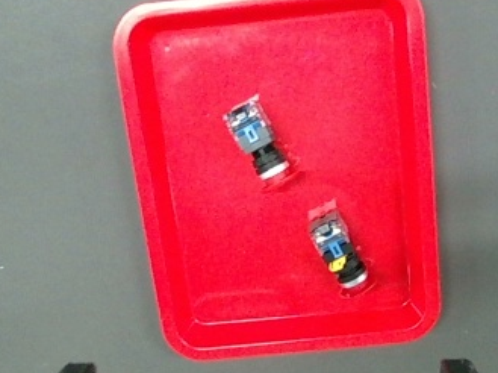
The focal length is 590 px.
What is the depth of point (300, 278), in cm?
57.2
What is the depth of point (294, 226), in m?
0.560
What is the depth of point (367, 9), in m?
0.511
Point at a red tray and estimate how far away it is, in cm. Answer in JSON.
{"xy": [329, 53], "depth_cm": 52.2}
